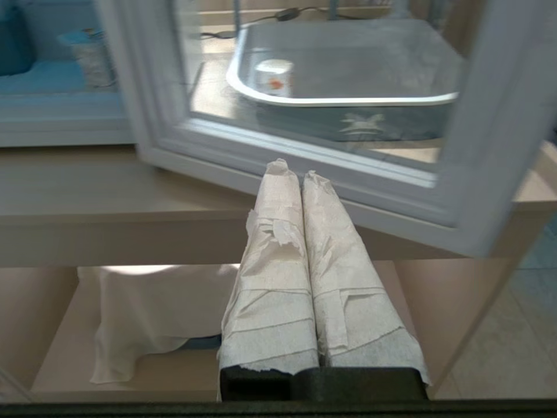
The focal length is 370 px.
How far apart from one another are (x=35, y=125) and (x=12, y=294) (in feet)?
1.341

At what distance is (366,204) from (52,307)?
782 millimetres

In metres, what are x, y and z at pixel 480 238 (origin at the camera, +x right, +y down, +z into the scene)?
(0.168, 0.025, 0.320)

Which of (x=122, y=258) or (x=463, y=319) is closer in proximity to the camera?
(x=122, y=258)

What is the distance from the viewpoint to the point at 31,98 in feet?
1.633

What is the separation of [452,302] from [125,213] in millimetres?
550

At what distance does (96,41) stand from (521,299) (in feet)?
4.774

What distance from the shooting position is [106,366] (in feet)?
2.478

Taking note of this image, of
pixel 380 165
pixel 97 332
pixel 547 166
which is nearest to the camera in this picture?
pixel 380 165

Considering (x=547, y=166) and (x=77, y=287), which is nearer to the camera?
(x=547, y=166)

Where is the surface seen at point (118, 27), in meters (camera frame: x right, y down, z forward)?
(-0.146, -0.165, 0.342)

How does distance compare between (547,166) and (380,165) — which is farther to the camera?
(547,166)

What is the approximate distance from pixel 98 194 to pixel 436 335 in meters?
0.645

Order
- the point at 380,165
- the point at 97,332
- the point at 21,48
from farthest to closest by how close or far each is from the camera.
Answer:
1. the point at 97,332
2. the point at 21,48
3. the point at 380,165

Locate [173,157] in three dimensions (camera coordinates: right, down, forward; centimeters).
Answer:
(-11.4, -5.6, 41.3)

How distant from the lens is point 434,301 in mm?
738

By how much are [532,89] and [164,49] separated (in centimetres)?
29.8

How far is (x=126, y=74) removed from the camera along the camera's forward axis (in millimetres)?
368

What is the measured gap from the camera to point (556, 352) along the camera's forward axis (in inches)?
47.42

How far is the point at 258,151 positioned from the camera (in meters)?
0.370

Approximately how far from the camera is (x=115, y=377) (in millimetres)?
756

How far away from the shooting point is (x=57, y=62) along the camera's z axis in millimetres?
586

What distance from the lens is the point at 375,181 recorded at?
1.092 ft
